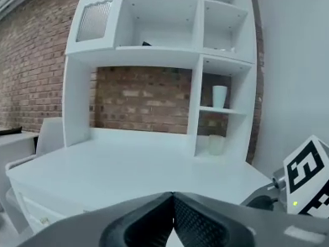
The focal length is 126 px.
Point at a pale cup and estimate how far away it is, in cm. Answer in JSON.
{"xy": [219, 96], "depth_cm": 65.8}
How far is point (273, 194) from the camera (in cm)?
16.0
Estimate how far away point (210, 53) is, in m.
0.535
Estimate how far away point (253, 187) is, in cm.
38.9
